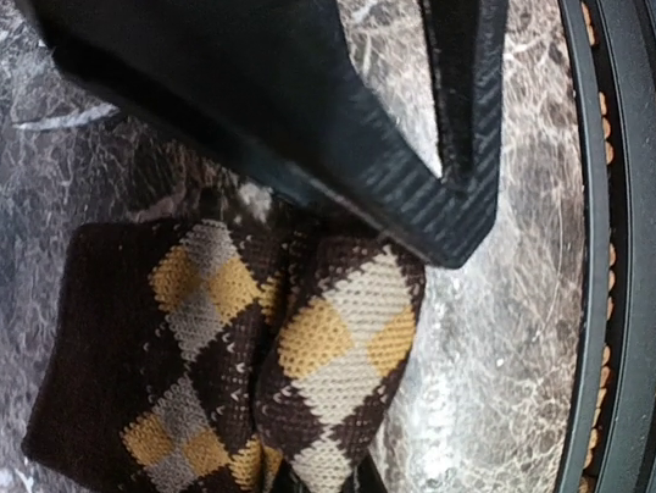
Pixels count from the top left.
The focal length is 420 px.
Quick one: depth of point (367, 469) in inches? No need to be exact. 3
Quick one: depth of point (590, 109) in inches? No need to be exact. 4
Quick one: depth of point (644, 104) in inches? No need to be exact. 4
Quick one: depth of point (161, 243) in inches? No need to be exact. 4
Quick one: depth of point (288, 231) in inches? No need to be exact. 4
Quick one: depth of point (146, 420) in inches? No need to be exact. 4
